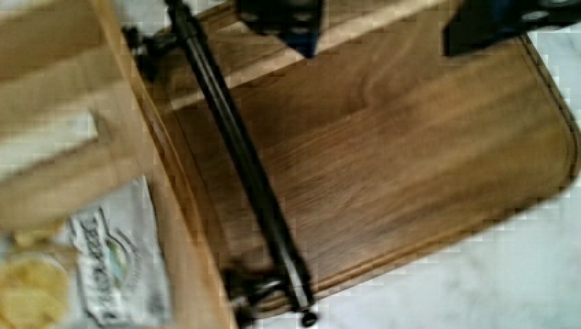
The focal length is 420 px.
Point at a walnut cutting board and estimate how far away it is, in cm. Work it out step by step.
Position in the image: (417, 141)
Edge pixels: (371, 33), (458, 238)
Span in pixels = sqrt((458 - 371)^2 + (238 - 33)^2) = 223 px
Actual span ≈ 22.2 cm
Distance from the camera = focal length * actual span / span in pixels = 420 * 22.2 / 223 = 41.8 cm
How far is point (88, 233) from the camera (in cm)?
35.6
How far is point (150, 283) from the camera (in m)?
0.355
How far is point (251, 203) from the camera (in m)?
0.336
